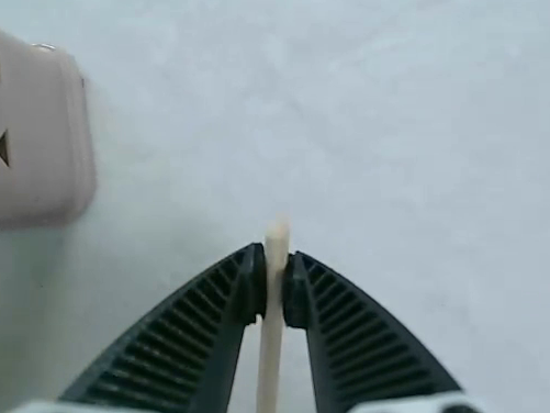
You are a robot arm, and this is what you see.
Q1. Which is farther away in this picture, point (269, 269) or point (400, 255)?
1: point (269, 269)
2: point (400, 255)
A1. 2: point (400, 255)

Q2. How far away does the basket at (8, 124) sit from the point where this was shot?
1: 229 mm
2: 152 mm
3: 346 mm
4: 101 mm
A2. 2: 152 mm

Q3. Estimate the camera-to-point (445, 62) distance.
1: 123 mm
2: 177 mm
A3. 2: 177 mm

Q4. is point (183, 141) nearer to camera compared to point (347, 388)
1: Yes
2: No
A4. 2: No

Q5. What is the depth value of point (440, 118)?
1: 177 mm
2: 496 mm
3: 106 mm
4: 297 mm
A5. 1: 177 mm

